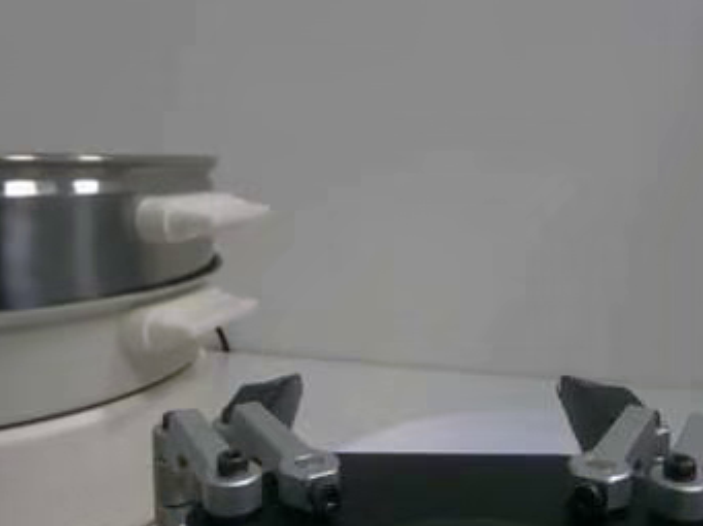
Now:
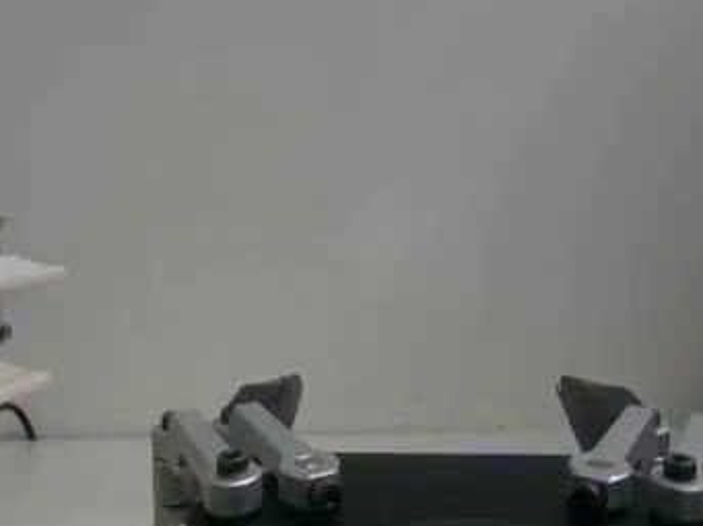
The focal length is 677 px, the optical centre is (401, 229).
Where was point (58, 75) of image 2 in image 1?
[252, 17]
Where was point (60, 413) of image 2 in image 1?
[259, 333]
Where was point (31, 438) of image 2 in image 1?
[226, 350]
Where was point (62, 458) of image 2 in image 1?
[256, 371]
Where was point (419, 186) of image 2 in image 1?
[600, 128]
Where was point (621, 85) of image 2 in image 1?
out of view
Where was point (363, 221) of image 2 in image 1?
[540, 163]
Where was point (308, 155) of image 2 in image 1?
[486, 95]
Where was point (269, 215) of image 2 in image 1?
[445, 154]
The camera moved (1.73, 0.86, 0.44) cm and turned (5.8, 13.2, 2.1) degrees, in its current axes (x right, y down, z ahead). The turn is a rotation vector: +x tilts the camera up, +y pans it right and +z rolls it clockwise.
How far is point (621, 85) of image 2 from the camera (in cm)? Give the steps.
In image 1: out of view, so can't triangulate
Estimated depth ≈ 68.5 cm
